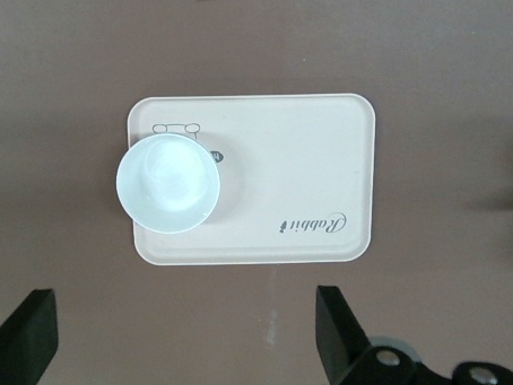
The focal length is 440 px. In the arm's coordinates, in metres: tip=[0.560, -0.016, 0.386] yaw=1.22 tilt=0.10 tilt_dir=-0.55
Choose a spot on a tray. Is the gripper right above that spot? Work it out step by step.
Tray: at (303, 182)
Spot straight below the gripper: (213, 123)
Gap right in the picture ≈ 0.114 m
Gap up in the picture ≈ -0.079 m
Picture right, in the arm's axes = (cos(yaw), sin(yaw)) = (cos(1.22), sin(1.22)) = (0.344, 0.939)
Picture up, in the arm's axes = (-sin(yaw), cos(yaw)) = (-0.939, 0.344)
Move = gap right * picture right + gap up * picture up = 0.114 * (0.344, 0.939) + (-0.079) * (-0.939, 0.344) = (0.113, 0.080) m
Target = tip + move = (0.560, -0.016) + (0.113, 0.080) = (0.673, 0.064) m
Distance to move = sqrt(0.113^2 + 0.080^2) = 0.138 m
Lined up (within 0.02 m)? 0.138 >= 0.02, so no
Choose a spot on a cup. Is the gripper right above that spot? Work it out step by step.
Cup: at (168, 184)
Spot straight below the gripper: (213, 123)
Gap right in the picture ≈ -0.056 m
Gap up in the picture ≈ -0.074 m
Picture right, in the arm's axes = (cos(yaw), sin(yaw)) = (cos(1.22), sin(1.22)) = (0.344, 0.939)
Picture up, in the arm's axes = (-sin(yaw), cos(yaw)) = (-0.939, 0.344)
Move = gap right * picture right + gap up * picture up = -0.056 * (0.344, 0.939) + (-0.074) * (-0.939, 0.344) = (0.050, -0.078) m
Target = tip + move = (0.560, -0.016) + (0.050, -0.078) = (0.610, -0.094) m
Distance to move = sqrt(0.050^2 + (-0.078)^2) = 0.093 m
Lined up (within 0.02 m)? 0.093 >= 0.02, so no
